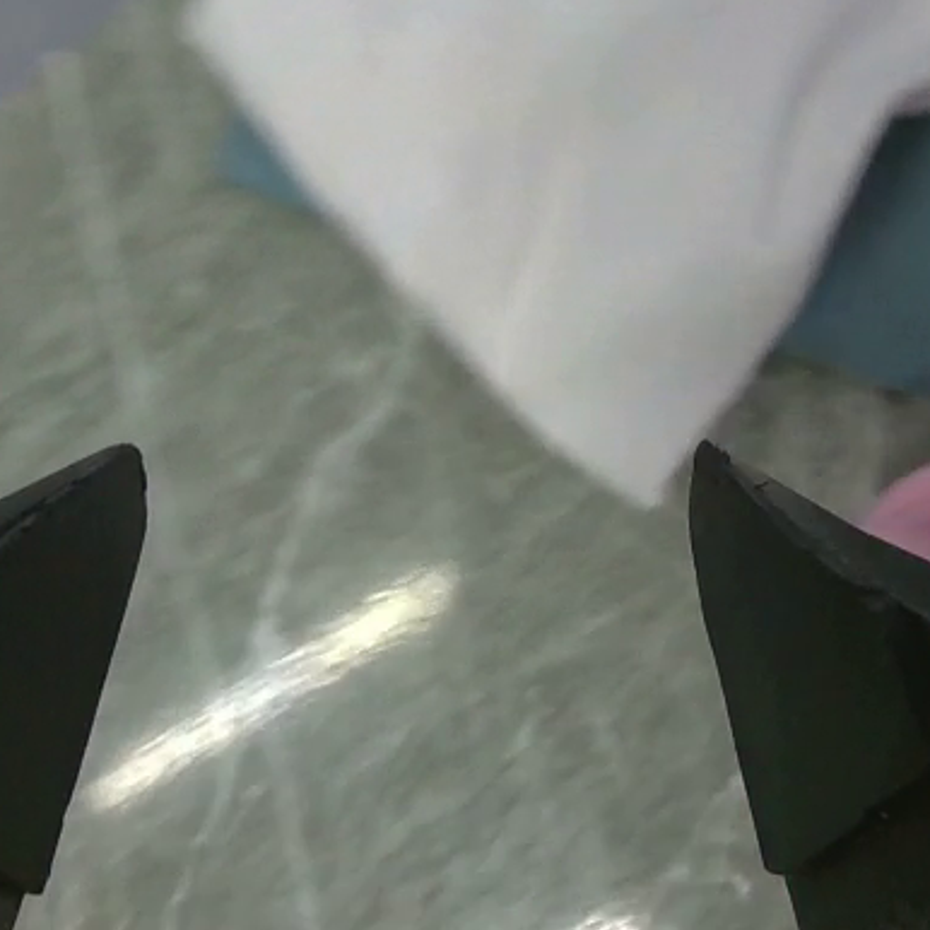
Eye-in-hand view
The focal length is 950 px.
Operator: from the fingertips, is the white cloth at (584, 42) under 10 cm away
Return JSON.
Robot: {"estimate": false}
